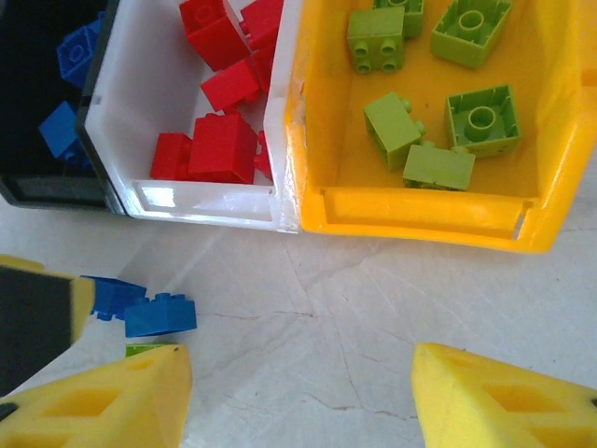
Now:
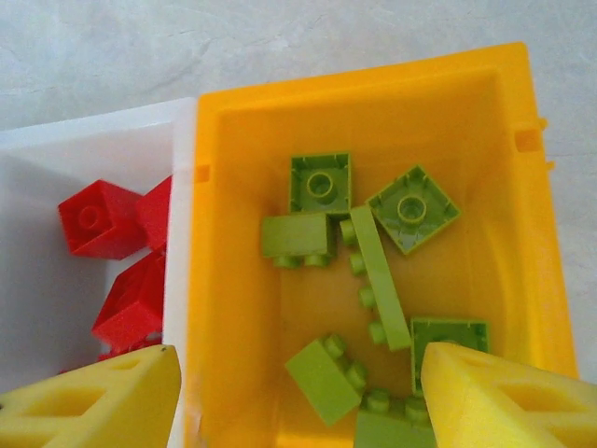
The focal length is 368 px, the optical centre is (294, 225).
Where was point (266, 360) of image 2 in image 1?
[336, 121]
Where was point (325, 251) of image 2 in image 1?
[400, 33]
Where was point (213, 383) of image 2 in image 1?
[313, 67]
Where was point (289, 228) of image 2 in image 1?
[372, 17]
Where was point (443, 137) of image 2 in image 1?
out of view
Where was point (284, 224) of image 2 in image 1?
[368, 14]
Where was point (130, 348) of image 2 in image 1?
[226, 104]
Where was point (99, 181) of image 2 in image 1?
out of view
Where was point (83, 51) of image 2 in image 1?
out of view
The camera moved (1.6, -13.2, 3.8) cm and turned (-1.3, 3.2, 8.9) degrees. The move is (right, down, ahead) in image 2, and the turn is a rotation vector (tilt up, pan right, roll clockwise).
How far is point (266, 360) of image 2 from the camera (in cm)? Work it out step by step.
In image 1: (336, 121)
Lens distortion: small
With the camera's turn undone = (336, 121) rotated by (1.3, -3.2, -8.9) degrees = (298, 109)
Disparity in y = 109 - 360 = -251 px
Pixels from centre = 109 - 225 = -116 px
Depth = (focal length * move down - pixels from centre * move ahead) / disparity = (368 * (-13.2) - (-116) * 3.8) / (-251) = (-4857.6 - (-440.8)) / (-251) = -4416.8 / (-251) = 17.6 cm
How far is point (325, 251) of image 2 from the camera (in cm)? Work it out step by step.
In image 1: (400, 33)
Lens distortion: small
With the camera's turn undone = (400, 33) rotated by (1.3, -3.2, -8.9) degrees = (348, 12)
Disparity in y = 12 - 251 = -239 px
Pixels from centre = 12 - 225 = -213 px
Depth = (focal length * move down - pixels from centre * move ahead) / disparity = (368 * (-13.2) - (-213) * 3.8) / (-239) = (-4857.6 - (-809.4)) / (-239) = -4048.2 / (-239) = 16.9 cm
